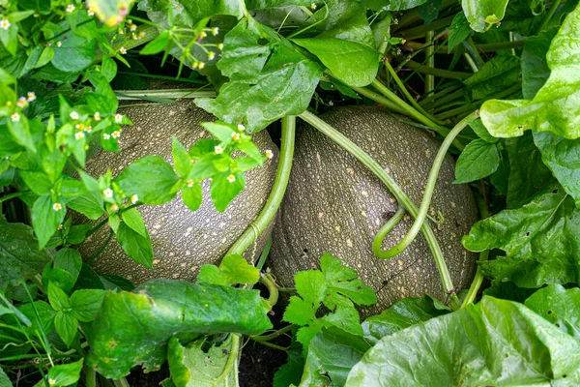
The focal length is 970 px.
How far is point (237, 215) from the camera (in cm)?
131.0
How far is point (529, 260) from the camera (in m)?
1.31
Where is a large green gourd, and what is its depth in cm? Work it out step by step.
Pixel: (366, 205)
Endpoints: (293, 166), (475, 261)
Size in pixels = √((475 - 293)² + (261 - 166)²) = 205 px
Real size ≈ 28.8 cm
Distance = focal length × real size / size in pixels = 970 × 28.8 / 205 = 136.3 cm
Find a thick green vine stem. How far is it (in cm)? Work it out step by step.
Pixel: (396, 194)
Endpoints: (307, 111), (458, 307)
Size in pixels = √((458 - 307)² + (307 - 111)²) = 247 px
Real size ≈ 33.8 cm
Distance = focal length × real size / size in pixels = 970 × 33.8 / 247 = 132.7 cm
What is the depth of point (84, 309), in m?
1.12
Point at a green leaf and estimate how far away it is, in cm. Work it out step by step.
Pixel: (168, 320)
Endpoints: (93, 340), (261, 299)
Size in pixels = √((261 - 93)² + (340 - 299)²) = 173 px
Real size ≈ 19.5 cm
Distance = focal length × real size / size in pixels = 970 × 19.5 / 173 = 109.3 cm
